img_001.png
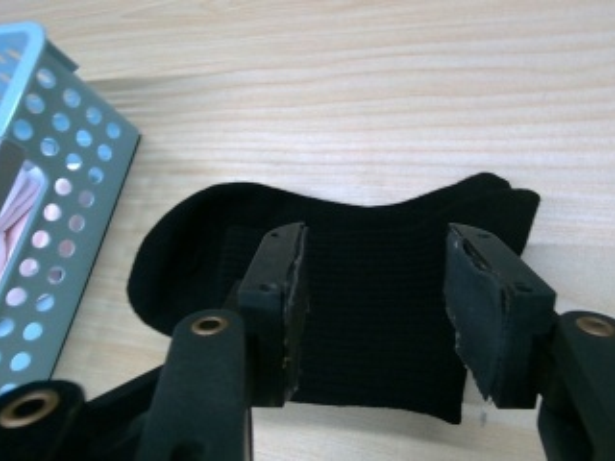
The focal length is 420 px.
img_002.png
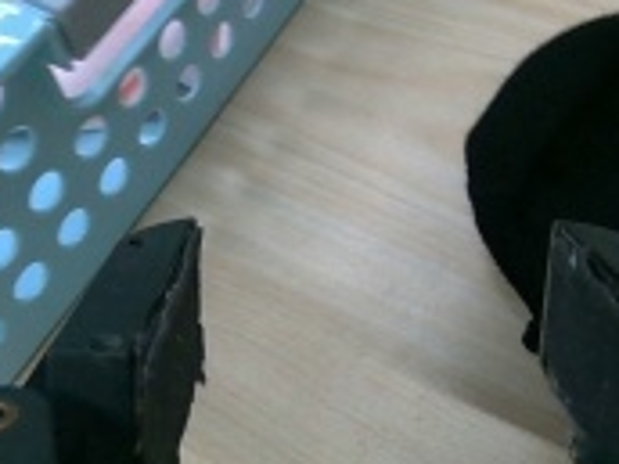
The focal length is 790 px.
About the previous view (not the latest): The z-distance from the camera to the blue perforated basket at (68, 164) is 23.6 cm.
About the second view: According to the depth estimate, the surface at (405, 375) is 17.2 cm from the camera.
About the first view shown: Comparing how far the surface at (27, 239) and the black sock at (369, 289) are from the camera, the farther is the surface at (27, 239).
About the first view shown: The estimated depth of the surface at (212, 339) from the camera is 6.9 cm.
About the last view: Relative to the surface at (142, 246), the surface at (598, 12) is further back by 11.8 cm.
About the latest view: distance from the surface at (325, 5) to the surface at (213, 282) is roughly 9.2 cm
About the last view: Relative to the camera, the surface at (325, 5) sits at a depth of 22.8 cm.
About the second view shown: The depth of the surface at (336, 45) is 22.0 cm.
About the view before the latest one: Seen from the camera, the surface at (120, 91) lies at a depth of 30.8 cm.
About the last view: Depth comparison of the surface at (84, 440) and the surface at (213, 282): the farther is the surface at (213, 282).
